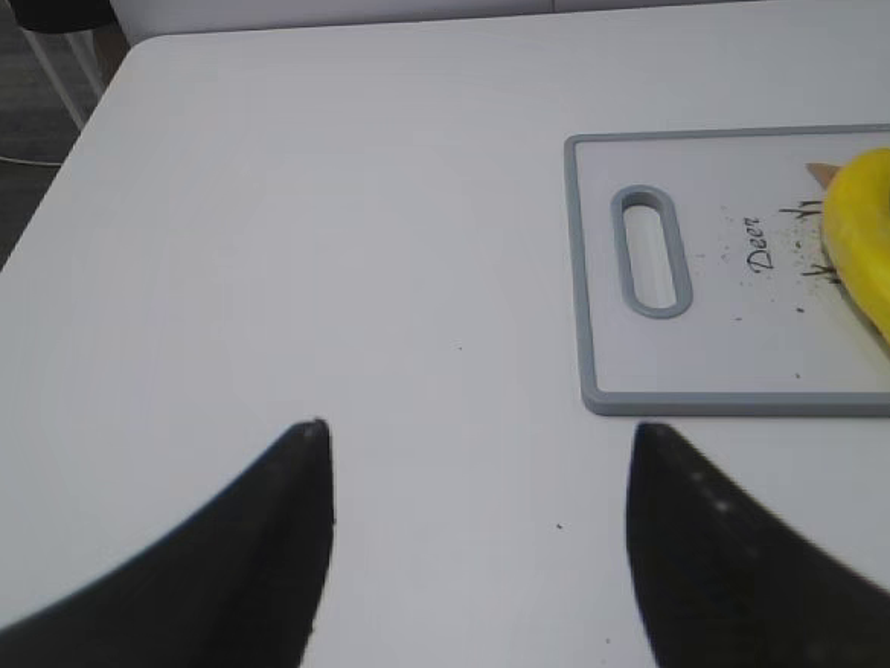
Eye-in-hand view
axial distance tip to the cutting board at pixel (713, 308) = 29.5 cm
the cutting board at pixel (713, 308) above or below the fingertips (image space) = above
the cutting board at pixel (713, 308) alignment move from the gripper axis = right by 13.8 cm / down by 9.3 cm
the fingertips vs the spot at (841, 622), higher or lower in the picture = higher
